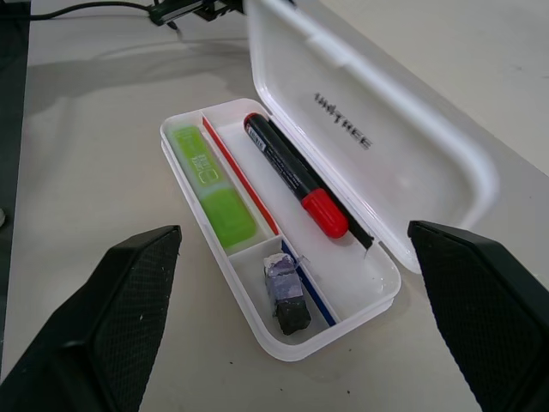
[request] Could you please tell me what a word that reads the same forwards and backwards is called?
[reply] A palindrome
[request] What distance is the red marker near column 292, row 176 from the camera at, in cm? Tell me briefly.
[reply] It's roughly 24.3 centimeters from the lens.
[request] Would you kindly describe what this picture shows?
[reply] An open white pencil case holding a black marker with a red cap, a lime-green highlighter and a small worn block sits on a pale surface between two dark gripper fingers.
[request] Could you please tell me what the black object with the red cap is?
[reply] A marker pen
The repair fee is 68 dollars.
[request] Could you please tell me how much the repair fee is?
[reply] 68 dollars
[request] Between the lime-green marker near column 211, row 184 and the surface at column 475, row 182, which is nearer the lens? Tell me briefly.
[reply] The closer one is the surface at column 475, row 182.
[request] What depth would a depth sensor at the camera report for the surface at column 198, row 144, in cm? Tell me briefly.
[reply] I'd estimate 26.2 centimeters.
